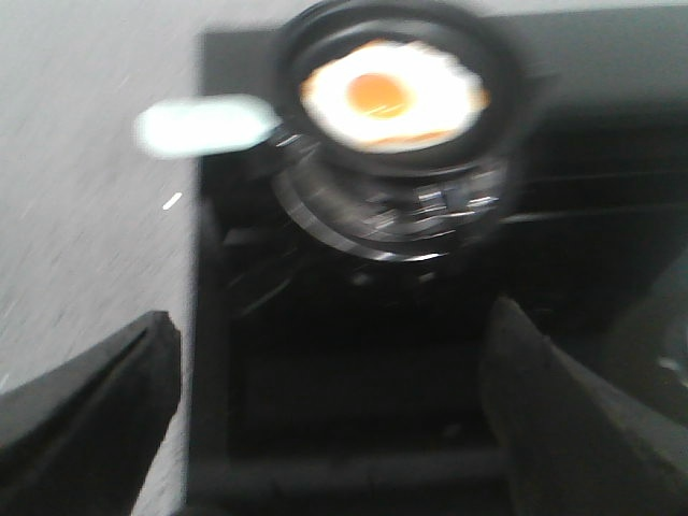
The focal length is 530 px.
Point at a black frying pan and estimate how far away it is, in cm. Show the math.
Pixel: (333, 27)
Endpoints: (276, 88), (539, 88)
Apparent size = 539 − 276 = 263 px
Physical size ≈ 16.0 cm
Depth = focal length × physical size ÷ apparent size = 530 × 16.0 ÷ 263 = 32.2 cm
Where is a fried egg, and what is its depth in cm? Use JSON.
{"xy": [392, 97], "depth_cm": 32.9}
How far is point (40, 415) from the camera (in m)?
0.069
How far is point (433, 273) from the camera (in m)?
0.347
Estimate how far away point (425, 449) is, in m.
0.290
